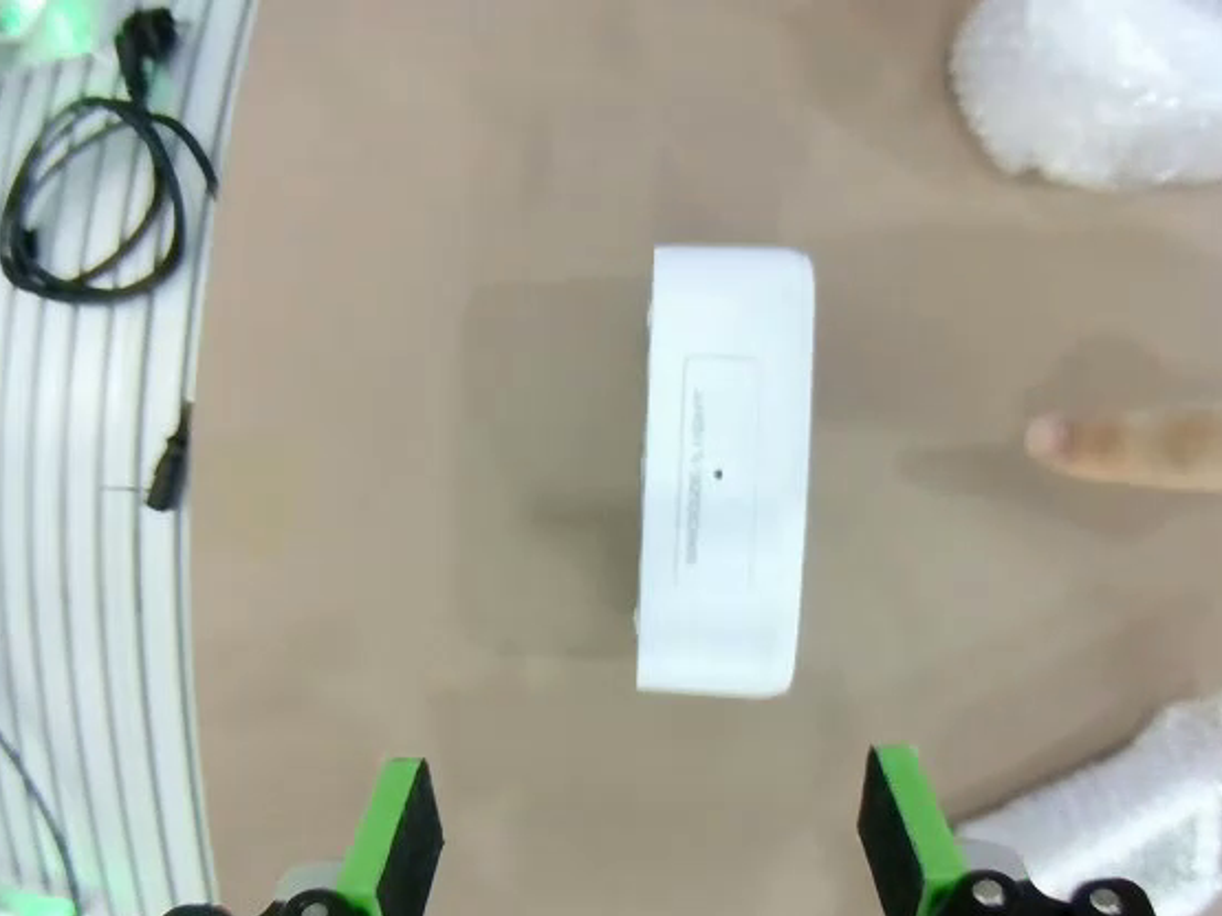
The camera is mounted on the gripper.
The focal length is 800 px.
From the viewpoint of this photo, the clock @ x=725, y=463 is 22 centimeters away.
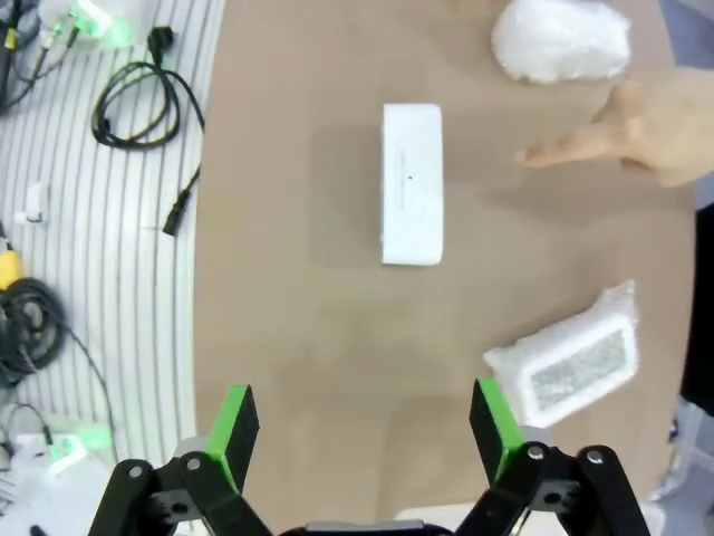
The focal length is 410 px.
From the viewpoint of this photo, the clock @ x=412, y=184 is 31 centimeters away.
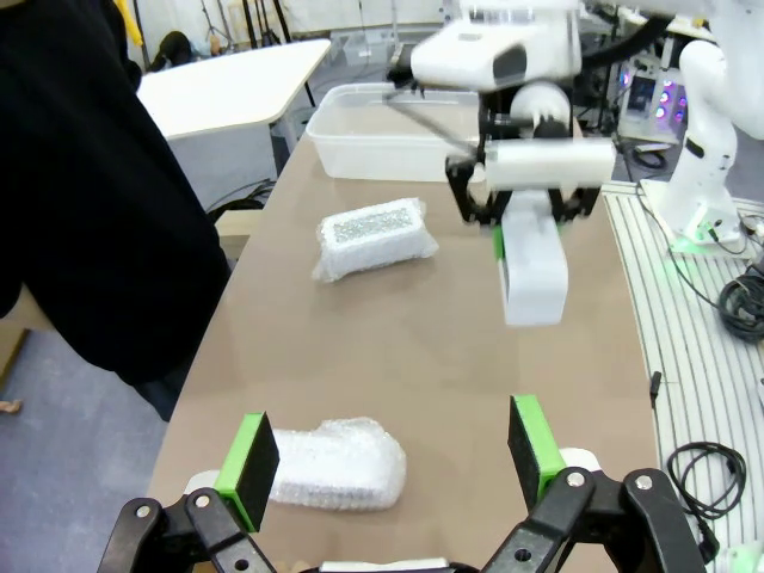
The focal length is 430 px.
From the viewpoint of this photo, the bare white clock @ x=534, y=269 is 33 centimeters away.
